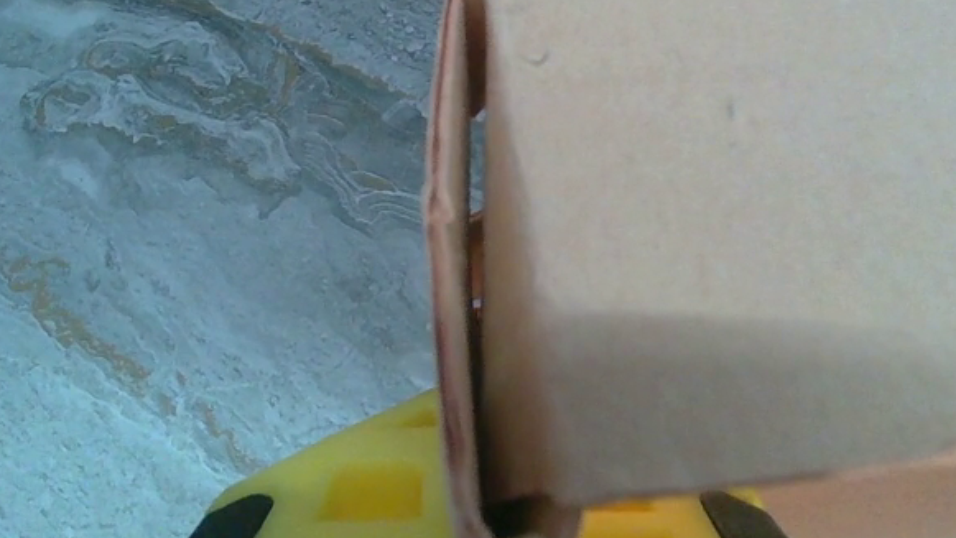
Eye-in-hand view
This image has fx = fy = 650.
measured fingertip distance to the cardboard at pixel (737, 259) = 2.2 inches
